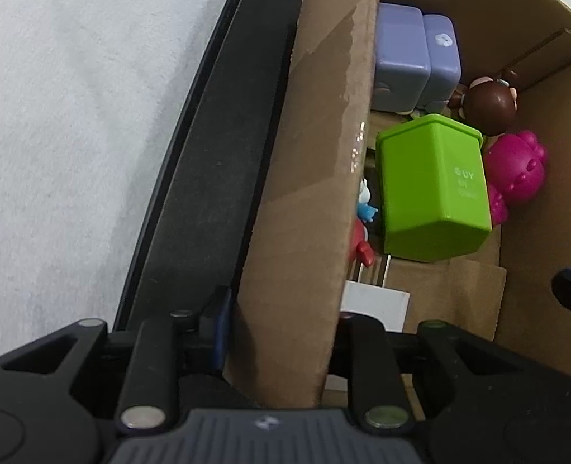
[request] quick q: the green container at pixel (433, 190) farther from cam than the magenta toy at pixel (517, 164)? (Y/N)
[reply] N.
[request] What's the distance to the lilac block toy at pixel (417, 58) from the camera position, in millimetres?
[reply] That's 162 mm.
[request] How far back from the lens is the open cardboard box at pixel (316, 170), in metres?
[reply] The depth is 0.109 m.
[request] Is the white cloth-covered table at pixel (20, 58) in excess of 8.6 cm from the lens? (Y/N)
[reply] Y.
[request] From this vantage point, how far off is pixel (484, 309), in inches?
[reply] The camera is 7.8 in from pixel (484, 309).
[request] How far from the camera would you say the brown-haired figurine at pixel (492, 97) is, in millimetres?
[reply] It's 188 mm away.
